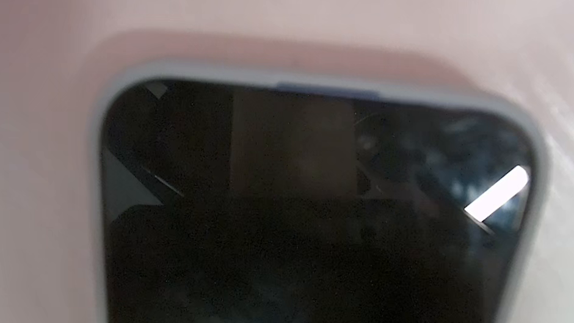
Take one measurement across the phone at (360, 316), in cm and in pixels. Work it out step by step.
True span: about 7.0 cm
Edges: (104, 316), (499, 316)
Span in pixels = 499 - 104 = 395 px
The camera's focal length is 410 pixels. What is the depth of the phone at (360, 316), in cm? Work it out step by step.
Distance = focal length * true span / span in pixels = 410 * 7.0 / 395 = 7.3 cm
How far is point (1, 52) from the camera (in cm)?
7.1
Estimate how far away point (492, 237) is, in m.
0.07
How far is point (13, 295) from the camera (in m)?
0.09
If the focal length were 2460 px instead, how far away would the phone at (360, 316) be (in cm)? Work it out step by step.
Distance = focal length * true span / span in pixels = 2460 * 7.0 / 395 = 43.6 cm
